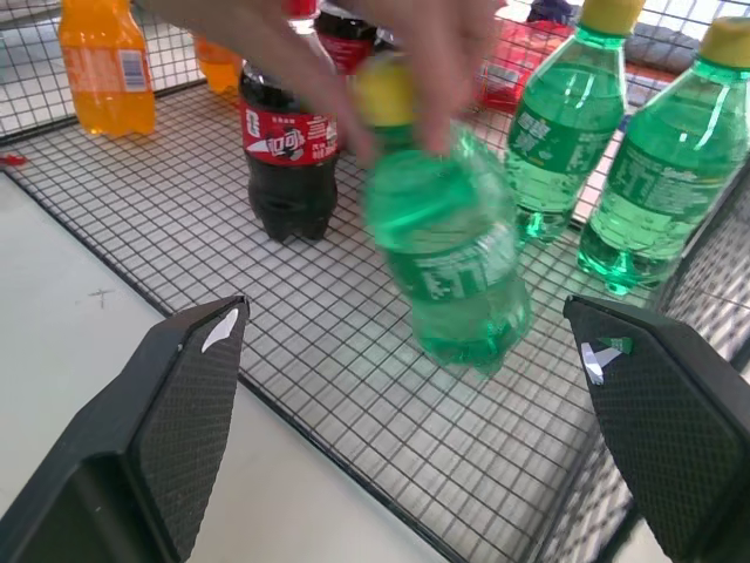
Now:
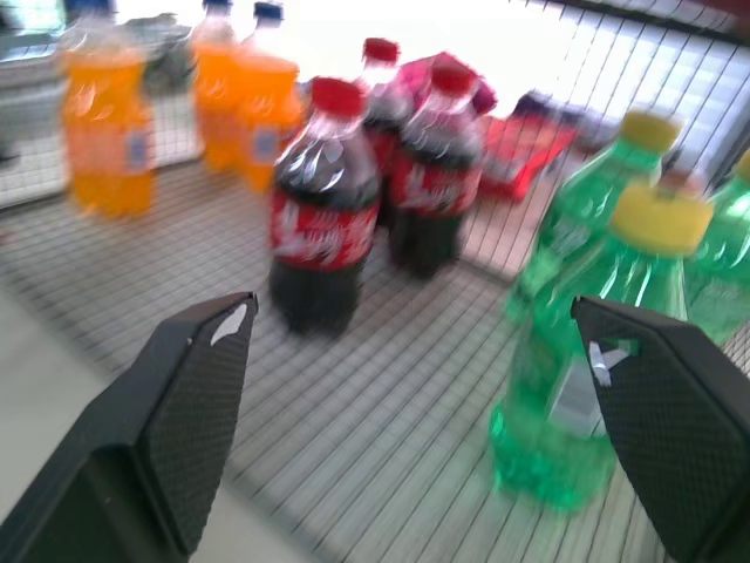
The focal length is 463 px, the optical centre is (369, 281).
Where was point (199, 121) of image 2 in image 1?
[197, 42]
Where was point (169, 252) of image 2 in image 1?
[168, 166]
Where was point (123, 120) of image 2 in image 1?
[116, 39]
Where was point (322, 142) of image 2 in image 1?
hidden
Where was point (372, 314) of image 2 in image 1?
[350, 218]
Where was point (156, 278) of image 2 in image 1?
[155, 189]
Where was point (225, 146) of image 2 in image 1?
[223, 63]
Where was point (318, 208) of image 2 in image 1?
[276, 109]
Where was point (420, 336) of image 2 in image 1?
hidden
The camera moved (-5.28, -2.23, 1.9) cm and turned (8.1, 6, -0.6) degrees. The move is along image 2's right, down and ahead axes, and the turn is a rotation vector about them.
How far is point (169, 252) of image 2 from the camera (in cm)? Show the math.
In image 1: (168, 166)
Lens distortion: small
With the camera's turn undone = (168, 166) rotated by (-8.1, -6, 0.6) degrees = (114, 227)
Disparity in x = 114 - 169 = -55 px
Pixels from centre = 114 - 369 = -255 px
Depth = (focal length * move right - pixels from centre * move ahead) / disparity = (463 * (-5.28) - (-255) * 1.9) / (-55) = (-2444.64 - (-484.5)) / (-55) = -1960.14 / (-55) = 35.6 cm
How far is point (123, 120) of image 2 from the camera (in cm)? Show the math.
In image 1: (116, 39)
Lens distortion: small
With the camera's turn undone = (116, 39) rotated by (-8.1, -6, 0.6) degrees = (70, 102)
Disparity in x = 70 - 123 = -53 px
Pixels from centre = 70 - 369 = -299 px
Depth = (focal length * move right - pixels from centre * move ahead) / disparity = (463 * (-5.28) - (-299) * 1.9) / (-53) = (-2444.64 - (-568.1)) / (-53) = -1876.54 / (-53) = 35.4 cm
